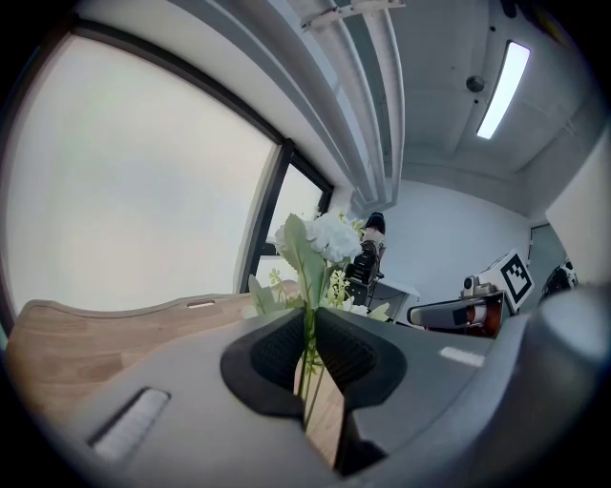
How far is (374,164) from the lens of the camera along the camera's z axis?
129.9 centimetres

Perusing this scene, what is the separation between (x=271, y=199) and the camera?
1.012 m

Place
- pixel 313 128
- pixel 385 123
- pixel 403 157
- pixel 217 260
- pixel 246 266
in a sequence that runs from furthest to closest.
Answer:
pixel 403 157, pixel 385 123, pixel 246 266, pixel 217 260, pixel 313 128

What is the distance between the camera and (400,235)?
208.1 centimetres

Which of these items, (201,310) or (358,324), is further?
(201,310)

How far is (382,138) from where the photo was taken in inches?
75.97

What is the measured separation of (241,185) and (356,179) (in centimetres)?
138.3

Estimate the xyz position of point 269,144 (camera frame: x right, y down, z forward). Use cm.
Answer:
(-27.2, -70.4, 94.5)

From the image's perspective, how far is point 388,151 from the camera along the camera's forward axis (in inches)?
86.41

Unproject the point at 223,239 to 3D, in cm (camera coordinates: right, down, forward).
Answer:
(-54.4, 0.7, 87.7)

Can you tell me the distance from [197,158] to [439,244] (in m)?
2.926

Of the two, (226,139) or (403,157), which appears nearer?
(226,139)

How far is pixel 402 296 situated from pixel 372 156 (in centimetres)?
184.8

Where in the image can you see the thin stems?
(305, 355)

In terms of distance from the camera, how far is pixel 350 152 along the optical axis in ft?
4.055

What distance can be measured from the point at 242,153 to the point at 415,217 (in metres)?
2.486

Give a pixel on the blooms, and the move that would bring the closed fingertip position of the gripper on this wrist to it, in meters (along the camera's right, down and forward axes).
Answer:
(331, 235), offset (0.011, -0.055, -0.003)

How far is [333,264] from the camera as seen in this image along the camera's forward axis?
0.106 meters

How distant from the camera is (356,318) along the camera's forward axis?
0.080 m
